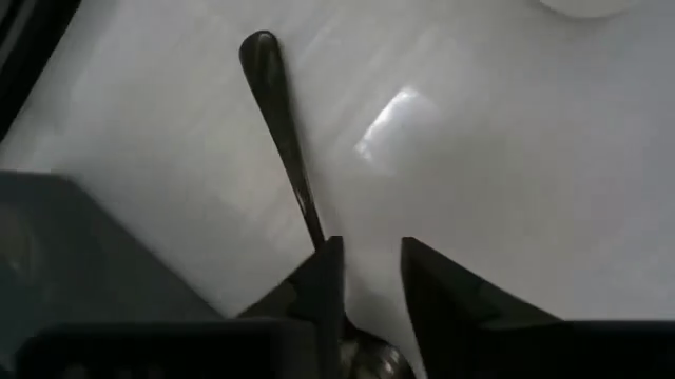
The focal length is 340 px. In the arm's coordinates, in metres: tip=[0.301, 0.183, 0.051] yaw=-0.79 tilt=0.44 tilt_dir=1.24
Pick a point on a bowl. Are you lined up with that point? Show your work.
Bowl: at (371, 362)
Going straight down, the gripper lands at: (385, 238)
Error right in the image: about -0.007 m
Error up in the image: about -0.061 m
Image right, in the arm's axes = (cos(yaw), sin(yaw)) = (cos(-0.79), sin(-0.79)) = (0.704, -0.710)
Image up, in the arm's axes = (-sin(yaw), cos(yaw)) = (0.710, 0.704)
Move = error right * image right + error up * image up = -0.007 * (0.704, -0.710) + (-0.061) * (0.710, 0.704) = (-0.048, -0.038) m
Goal = tip + move = (0.301, 0.183) + (-0.048, -0.038) = (0.253, 0.145) m
Length of the move = sqrt((-0.048)^2 + (-0.038)^2) = 0.061 m
Lined up (within 0.02 m)? 0.061 >= 0.02, so no
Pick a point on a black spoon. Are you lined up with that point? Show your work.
Black spoon: at (285, 137)
Going straight down, the gripper lands at: (385, 238)
Error right in the image: about -0.045 m
Error up in the image: about 0.047 m
Image right, in the arm's axes = (cos(yaw), sin(yaw)) = (cos(-0.79), sin(-0.79)) = (0.704, -0.710)
Image up, in the arm's axes = (-sin(yaw), cos(yaw)) = (0.710, 0.704)
Move = error right * image right + error up * image up = -0.045 * (0.704, -0.710) + 0.047 * (0.710, 0.704) = (0.002, 0.065) m
Goal = tip + move = (0.301, 0.183) + (0.002, 0.065) = (0.303, 0.248) m
Length of the move = sqrt(0.002^2 + 0.065^2) = 0.065 m
Lined up (within 0.02 m)? 0.065 >= 0.02, so no
